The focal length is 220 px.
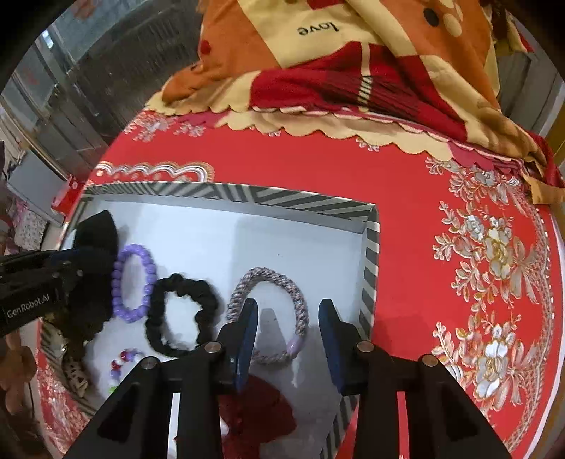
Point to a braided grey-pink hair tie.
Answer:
(263, 274)

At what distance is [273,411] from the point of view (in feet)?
0.327

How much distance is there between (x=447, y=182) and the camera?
16.5cm

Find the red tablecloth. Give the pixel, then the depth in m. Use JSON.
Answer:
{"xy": [459, 265], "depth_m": 0.137}

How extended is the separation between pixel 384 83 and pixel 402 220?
19.5cm

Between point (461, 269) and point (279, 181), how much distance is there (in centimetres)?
17.5

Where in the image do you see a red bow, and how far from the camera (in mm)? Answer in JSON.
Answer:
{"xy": [261, 406], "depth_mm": 103}

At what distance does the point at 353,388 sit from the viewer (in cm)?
6.4

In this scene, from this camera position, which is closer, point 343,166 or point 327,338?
point 327,338

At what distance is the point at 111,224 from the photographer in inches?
6.49

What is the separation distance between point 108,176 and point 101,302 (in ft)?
0.712

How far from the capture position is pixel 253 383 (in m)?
0.116

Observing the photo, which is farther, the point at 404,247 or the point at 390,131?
the point at 390,131

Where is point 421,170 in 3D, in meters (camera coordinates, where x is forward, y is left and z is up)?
(0.173, -0.134, 0.079)

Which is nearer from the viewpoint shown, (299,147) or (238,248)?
(238,248)

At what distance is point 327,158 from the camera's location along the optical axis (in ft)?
0.622

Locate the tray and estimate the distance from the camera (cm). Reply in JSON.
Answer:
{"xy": [247, 198], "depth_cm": 14.8}

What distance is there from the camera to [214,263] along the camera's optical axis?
159 millimetres

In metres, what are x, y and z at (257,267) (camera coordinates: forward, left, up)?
(0.154, 0.019, -0.012)

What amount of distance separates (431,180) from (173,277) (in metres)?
0.243

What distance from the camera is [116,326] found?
15.1 centimetres

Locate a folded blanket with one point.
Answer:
[353, 53]
